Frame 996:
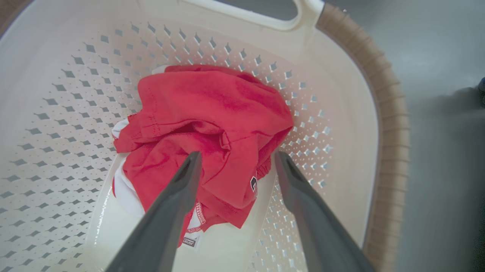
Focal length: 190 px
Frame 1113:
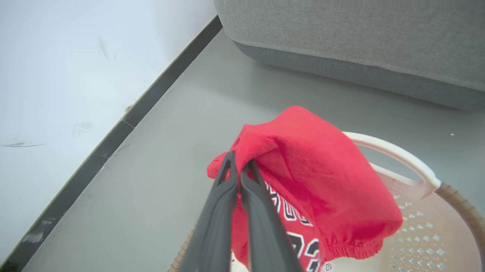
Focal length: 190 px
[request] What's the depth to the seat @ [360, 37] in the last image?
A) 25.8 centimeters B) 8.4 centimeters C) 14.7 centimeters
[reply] A) 25.8 centimeters
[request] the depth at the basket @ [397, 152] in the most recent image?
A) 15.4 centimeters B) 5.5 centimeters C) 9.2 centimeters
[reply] A) 15.4 centimeters
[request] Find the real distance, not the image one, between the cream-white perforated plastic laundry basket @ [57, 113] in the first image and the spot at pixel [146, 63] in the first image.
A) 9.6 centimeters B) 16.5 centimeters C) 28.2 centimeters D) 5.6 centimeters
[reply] A) 9.6 centimeters
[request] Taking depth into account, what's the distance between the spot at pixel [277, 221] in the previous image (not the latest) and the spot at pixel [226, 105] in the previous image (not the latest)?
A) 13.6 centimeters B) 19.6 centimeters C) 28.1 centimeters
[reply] A) 13.6 centimeters
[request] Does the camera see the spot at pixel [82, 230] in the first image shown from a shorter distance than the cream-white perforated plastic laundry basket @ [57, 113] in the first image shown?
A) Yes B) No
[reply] B) No
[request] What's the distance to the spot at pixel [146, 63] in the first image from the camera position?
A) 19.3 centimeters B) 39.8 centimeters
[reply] A) 19.3 centimeters
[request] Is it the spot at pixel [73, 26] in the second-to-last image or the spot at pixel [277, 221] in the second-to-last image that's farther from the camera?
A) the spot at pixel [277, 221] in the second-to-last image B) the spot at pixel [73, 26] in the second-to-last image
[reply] A) the spot at pixel [277, 221] in the second-to-last image
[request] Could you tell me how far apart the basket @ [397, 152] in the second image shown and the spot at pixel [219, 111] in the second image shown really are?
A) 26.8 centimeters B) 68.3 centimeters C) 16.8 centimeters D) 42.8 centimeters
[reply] D) 42.8 centimeters
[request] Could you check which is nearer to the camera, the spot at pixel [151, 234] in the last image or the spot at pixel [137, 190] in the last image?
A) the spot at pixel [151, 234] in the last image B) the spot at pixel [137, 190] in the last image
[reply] A) the spot at pixel [151, 234] in the last image
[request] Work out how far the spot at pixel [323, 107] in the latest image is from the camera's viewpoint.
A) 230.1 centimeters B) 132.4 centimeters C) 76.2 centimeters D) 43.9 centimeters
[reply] D) 43.9 centimeters
